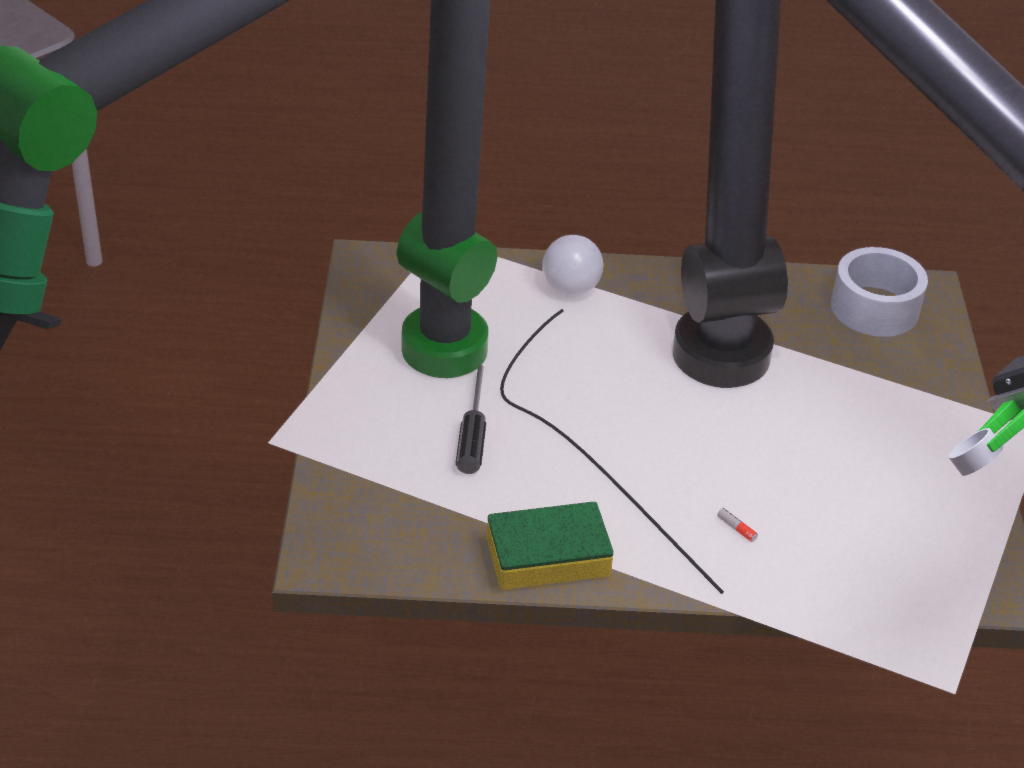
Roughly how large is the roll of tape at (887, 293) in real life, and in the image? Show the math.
Actual span ≈ 9.5 cm
Opposite edges: (835, 281), (922, 302)
Span in pixels = √((922 - 835)² + (302 - 281)²) = 89 px
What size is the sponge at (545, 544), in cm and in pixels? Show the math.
Actual span ≈ 11.0 cm
Opposite edges: (490, 552), (608, 537)
Span in pixels = √((608 - 490)² + (552 - 537)²) = 119 px
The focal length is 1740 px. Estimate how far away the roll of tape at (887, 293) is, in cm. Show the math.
Distance from the camera = focal length · actual span / span in pixels = 1740 · 9.5 / 89 = 185.7 cm
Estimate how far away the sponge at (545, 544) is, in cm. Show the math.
Distance from the camera = focal length · actual span / span in pixels = 1740 · 11.0 / 119 = 160.8 cm
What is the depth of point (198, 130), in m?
3.456
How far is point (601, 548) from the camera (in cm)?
158.9
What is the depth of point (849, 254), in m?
1.916
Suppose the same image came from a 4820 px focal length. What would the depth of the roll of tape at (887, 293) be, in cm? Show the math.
Distance from the camera = focal length · actual span / span in pixels = 4820 · 9.5 / 89 = 514.5 cm
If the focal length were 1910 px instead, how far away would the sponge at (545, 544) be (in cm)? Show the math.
Distance from the camera = focal length · actual span / span in pixels = 1910 · 11.0 / 119 = 176.6 cm
